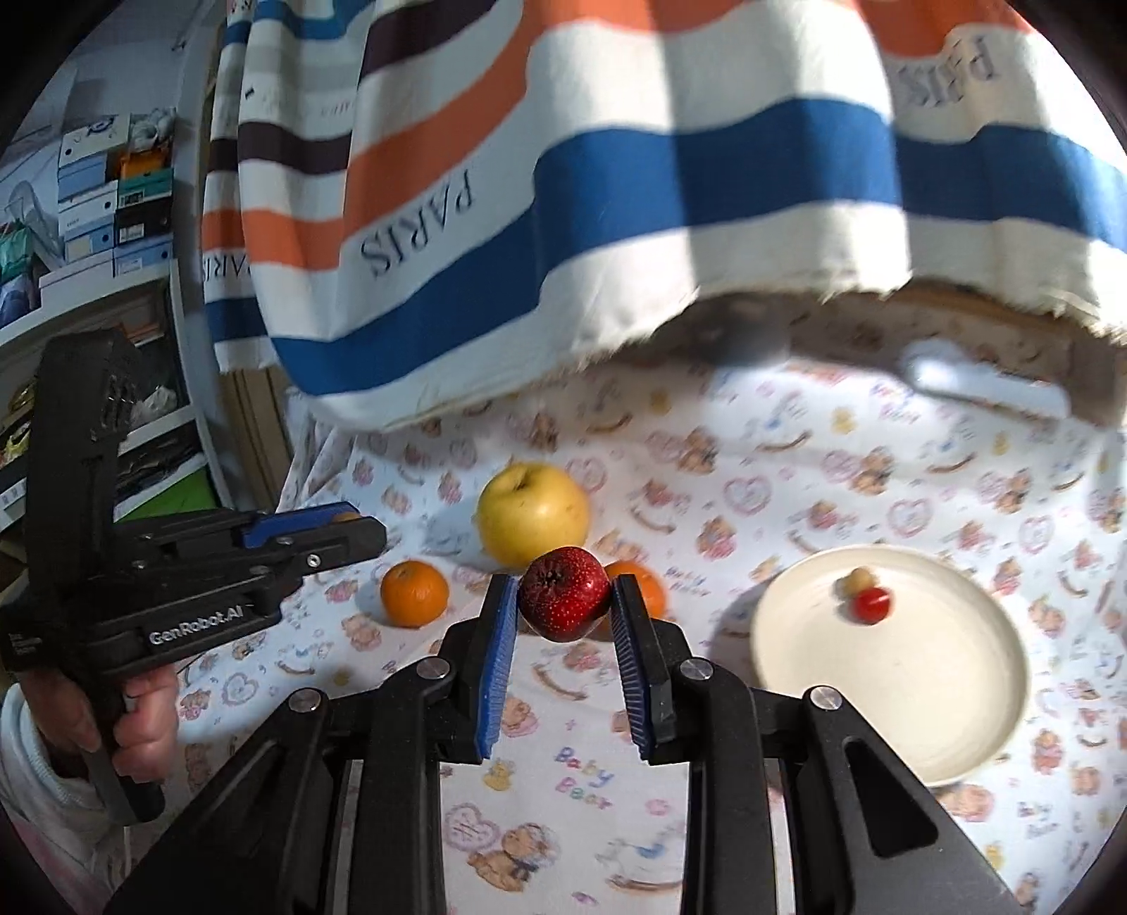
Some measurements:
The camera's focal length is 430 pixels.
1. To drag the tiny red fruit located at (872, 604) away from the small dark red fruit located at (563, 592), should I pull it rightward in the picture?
yes
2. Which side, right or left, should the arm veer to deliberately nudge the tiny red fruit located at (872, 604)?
right
